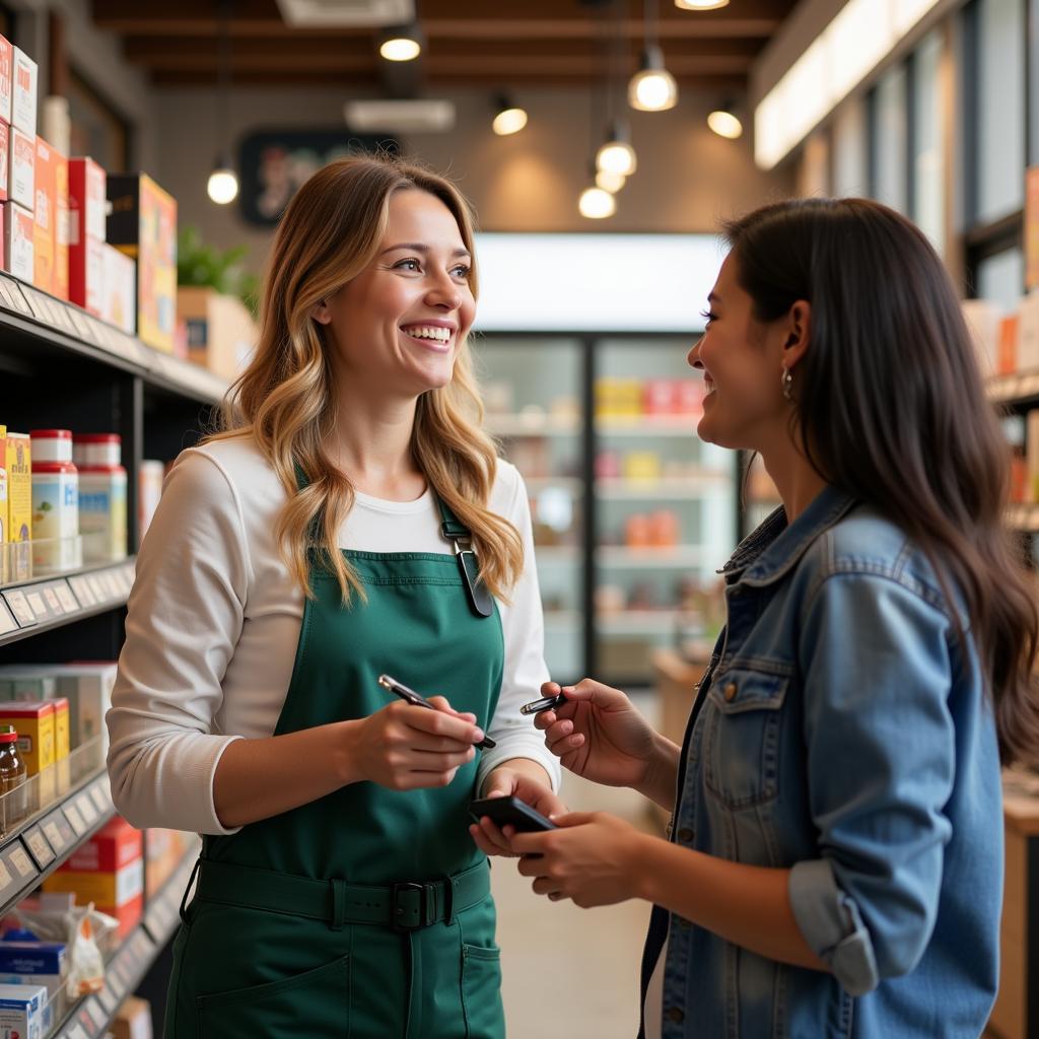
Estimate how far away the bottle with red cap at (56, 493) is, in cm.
221.1
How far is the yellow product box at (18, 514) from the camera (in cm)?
203.9
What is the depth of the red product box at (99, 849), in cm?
265.8
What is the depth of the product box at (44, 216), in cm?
218.4
